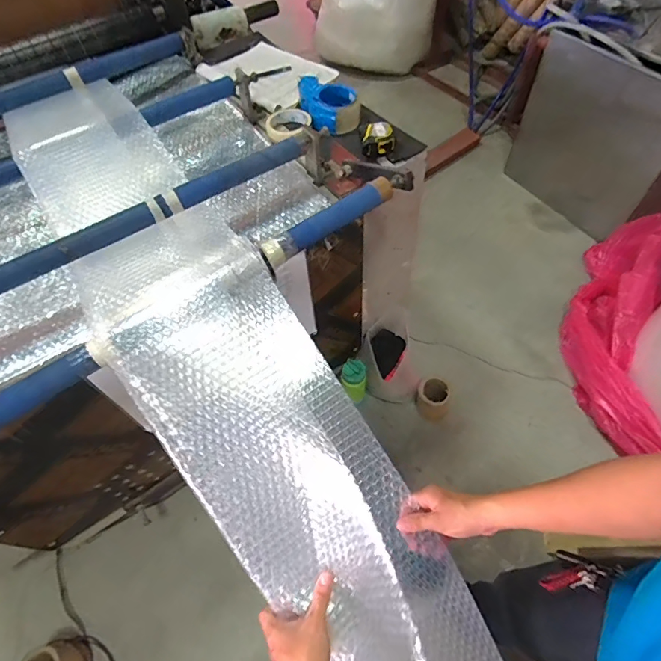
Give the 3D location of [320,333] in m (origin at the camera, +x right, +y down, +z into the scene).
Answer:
(-0.026, 0.007, 1.088)

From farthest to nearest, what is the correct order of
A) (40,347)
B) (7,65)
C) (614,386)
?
(614,386)
(7,65)
(40,347)

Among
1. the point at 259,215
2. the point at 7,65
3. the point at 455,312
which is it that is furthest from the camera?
the point at 455,312

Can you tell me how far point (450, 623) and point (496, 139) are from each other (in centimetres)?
212.0

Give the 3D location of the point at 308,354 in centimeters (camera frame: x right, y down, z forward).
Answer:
(-2.9, 3.2, 55.1)

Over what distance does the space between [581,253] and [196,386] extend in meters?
1.636

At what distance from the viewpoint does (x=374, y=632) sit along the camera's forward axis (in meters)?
0.475

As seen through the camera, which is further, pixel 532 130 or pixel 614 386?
pixel 532 130

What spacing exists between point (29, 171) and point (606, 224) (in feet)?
5.997

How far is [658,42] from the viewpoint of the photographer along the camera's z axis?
1297mm

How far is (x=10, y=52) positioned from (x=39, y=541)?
42.78 inches

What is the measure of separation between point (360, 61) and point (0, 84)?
2029mm

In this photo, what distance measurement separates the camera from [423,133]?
8.088ft

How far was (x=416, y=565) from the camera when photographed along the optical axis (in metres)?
0.527

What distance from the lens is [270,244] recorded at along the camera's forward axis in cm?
58.3

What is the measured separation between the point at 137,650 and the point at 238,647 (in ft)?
0.770

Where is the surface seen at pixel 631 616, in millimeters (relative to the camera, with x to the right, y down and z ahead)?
(221, 210, 308)

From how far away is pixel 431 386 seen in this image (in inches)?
48.20

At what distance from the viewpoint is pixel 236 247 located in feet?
1.933

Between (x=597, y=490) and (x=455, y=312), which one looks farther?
(x=455, y=312)

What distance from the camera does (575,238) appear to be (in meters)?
1.672

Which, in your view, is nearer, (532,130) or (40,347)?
(40,347)

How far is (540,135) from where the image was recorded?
165.8cm
